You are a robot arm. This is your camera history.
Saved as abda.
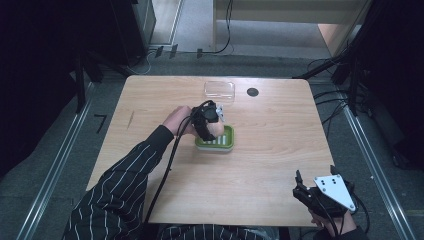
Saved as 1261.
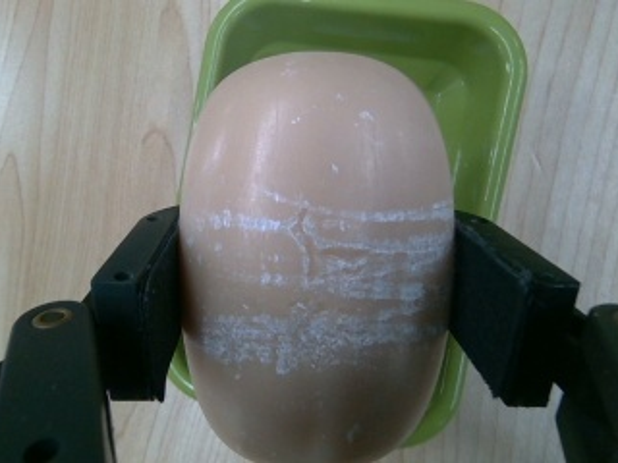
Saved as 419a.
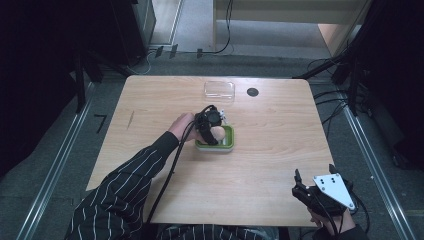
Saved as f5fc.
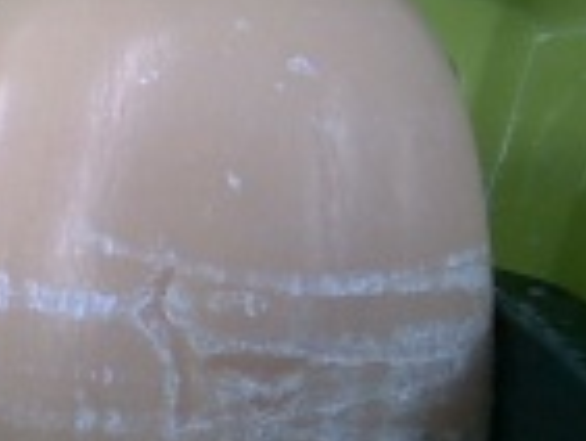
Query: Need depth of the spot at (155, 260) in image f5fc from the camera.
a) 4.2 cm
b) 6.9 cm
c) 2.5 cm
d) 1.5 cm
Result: b
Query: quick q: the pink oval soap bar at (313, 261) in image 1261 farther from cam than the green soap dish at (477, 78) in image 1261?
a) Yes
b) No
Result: b
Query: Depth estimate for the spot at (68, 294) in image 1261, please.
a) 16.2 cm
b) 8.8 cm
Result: a
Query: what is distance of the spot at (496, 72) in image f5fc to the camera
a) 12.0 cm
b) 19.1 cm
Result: a
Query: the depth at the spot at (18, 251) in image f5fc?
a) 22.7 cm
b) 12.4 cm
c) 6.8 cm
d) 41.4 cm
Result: c
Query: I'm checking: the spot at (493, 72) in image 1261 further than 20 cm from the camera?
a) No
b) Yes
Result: a
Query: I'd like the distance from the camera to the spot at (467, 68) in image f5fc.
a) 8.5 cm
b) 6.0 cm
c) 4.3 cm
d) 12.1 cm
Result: d
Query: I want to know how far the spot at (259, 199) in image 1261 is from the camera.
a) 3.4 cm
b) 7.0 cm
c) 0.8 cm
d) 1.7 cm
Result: b
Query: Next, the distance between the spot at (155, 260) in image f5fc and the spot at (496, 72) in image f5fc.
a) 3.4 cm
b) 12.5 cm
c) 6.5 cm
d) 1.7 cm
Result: c
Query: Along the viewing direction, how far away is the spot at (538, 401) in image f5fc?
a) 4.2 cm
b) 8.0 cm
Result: b
